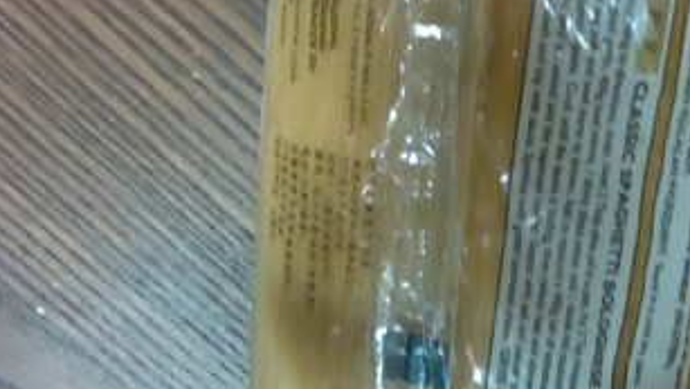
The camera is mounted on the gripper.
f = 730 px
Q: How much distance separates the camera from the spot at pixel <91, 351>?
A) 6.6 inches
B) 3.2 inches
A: A
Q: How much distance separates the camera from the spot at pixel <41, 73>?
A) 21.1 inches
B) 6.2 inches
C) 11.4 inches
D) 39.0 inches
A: B
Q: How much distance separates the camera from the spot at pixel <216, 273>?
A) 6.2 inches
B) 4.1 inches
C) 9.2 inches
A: A
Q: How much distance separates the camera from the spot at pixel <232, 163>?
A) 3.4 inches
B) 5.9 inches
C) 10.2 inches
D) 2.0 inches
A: B
